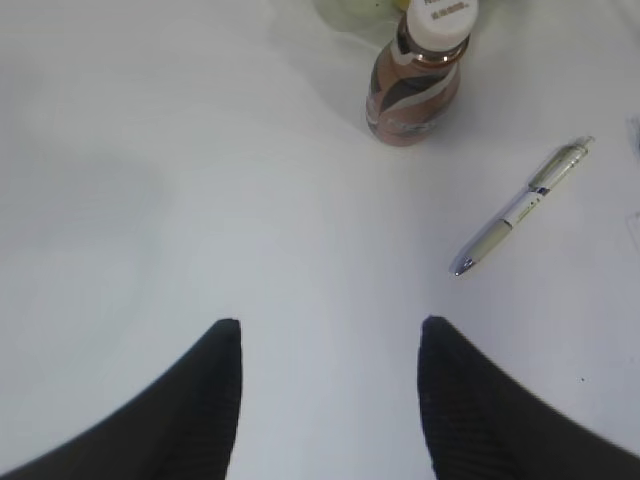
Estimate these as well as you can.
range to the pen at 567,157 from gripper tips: 12.9 in.
